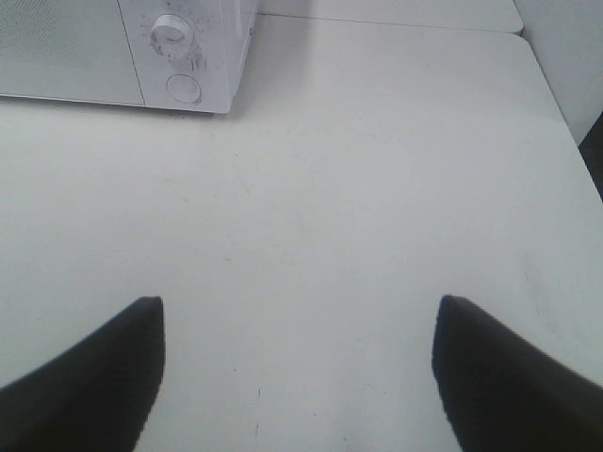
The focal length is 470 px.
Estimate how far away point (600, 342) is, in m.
0.39
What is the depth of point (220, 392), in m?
0.34
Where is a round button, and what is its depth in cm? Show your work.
Location: (184, 87)
Opposite edges: (167, 88), (201, 88)
Apparent span = 201 − 167 = 34 px
Physical span ≈ 3.6 cm
Distance from the camera = focal length × physical span ÷ apparent span = 470 × 3.6 ÷ 34 = 49.8 cm
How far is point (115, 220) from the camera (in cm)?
43.8
